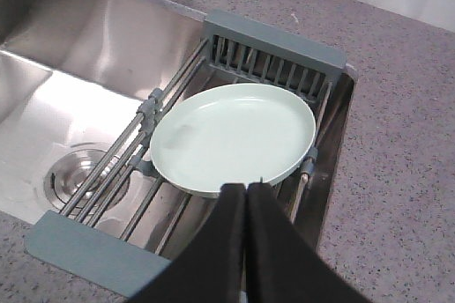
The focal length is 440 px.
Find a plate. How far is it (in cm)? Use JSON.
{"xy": [245, 133], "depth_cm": 50.2}
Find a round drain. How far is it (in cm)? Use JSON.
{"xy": [70, 170], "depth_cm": 60.8}
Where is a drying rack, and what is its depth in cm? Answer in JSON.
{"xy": [237, 49], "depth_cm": 58.8}
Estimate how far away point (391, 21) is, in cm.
66.0
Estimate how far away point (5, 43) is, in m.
0.71
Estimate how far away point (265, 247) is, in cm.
8.4
